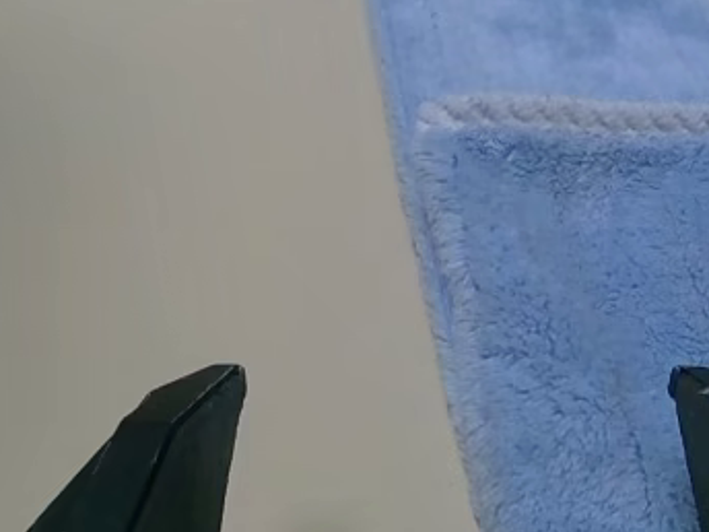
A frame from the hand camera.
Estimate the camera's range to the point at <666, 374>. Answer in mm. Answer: 171
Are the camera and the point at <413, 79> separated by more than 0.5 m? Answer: No.
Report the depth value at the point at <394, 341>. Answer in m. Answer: 0.189
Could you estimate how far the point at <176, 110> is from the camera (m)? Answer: 0.246
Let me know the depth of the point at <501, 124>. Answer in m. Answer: 0.221
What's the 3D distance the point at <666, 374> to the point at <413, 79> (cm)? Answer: 11.3
